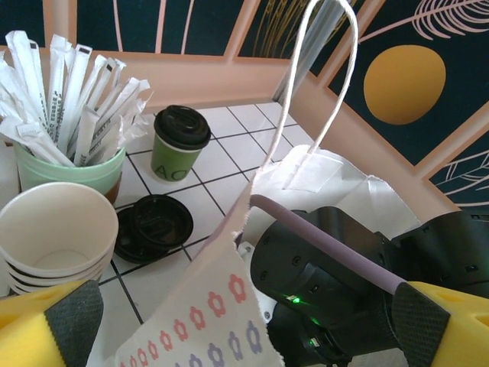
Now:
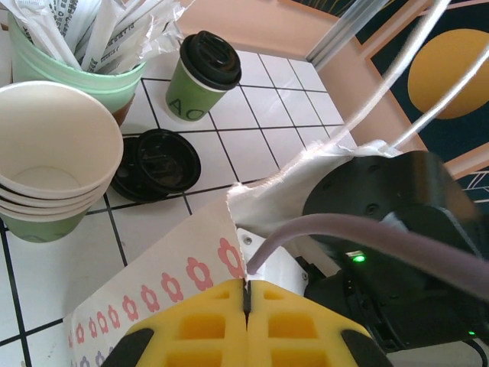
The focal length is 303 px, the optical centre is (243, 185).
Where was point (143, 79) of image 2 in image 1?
[129, 155]
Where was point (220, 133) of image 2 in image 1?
[206, 185]
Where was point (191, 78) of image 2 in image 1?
[168, 146]
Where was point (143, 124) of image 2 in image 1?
[135, 193]
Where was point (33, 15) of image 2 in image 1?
[32, 139]
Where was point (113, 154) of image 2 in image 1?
[111, 228]
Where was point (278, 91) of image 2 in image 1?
[252, 134]
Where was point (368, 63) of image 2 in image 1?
[327, 91]
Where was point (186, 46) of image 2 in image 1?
[158, 121]
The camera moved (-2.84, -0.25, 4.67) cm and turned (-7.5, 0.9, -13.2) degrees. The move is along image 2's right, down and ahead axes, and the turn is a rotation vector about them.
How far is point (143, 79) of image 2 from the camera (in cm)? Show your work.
In image 1: (129, 155)
Lens distortion: small
With the camera's turn undone = (129, 155) rotated by (7.5, -0.9, 13.2) degrees = (135, 87)
Shift in x = 135 - 143 = -8 px, too small to triangulate
Estimated depth ~ 46.7 cm
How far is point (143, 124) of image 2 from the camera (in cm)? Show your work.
In image 1: (135, 193)
Lens distortion: small
With the camera's turn undone = (135, 193) rotated by (7.5, -0.9, 13.2) degrees = (134, 128)
Shift in x = 134 - 143 = -9 px, too small to triangulate
Estimated depth ~ 43.1 cm
